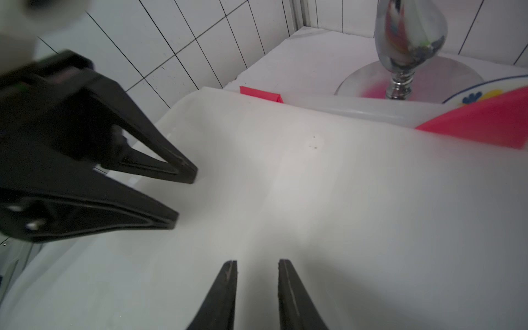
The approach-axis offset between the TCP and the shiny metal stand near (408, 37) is 0.134 m.
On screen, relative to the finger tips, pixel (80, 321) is lower.
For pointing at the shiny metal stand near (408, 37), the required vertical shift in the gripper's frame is up.
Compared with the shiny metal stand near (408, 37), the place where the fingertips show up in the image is lower.
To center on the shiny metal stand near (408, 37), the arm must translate right.
